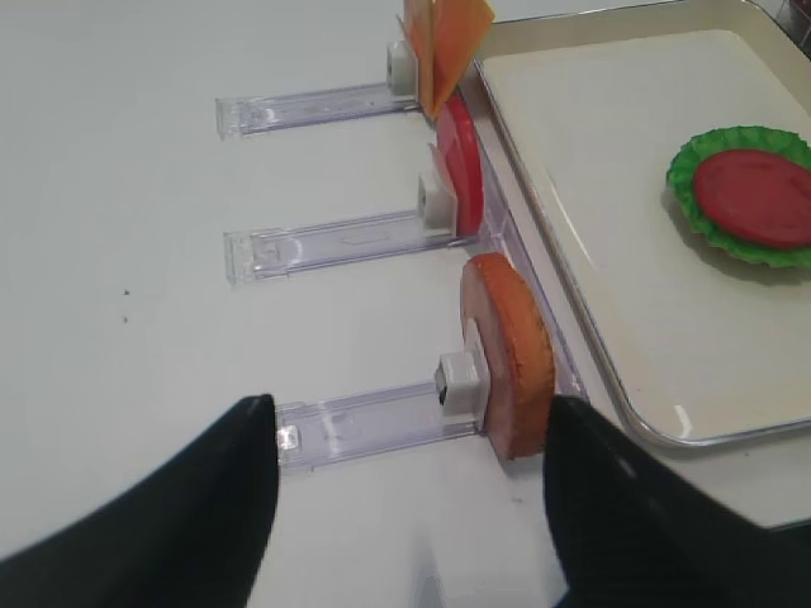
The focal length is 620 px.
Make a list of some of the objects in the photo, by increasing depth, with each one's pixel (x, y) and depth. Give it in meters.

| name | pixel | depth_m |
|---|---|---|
| toy bread slice | [518, 354] | 0.250 |
| red toy tomato slice | [455, 129] | 0.355 |
| white tray | [700, 345] | 0.358 |
| red toy tomato slice | [763, 198] | 0.383 |
| green toy lettuce | [790, 146] | 0.421 |
| orange toy cheese slice | [460, 25] | 0.428 |

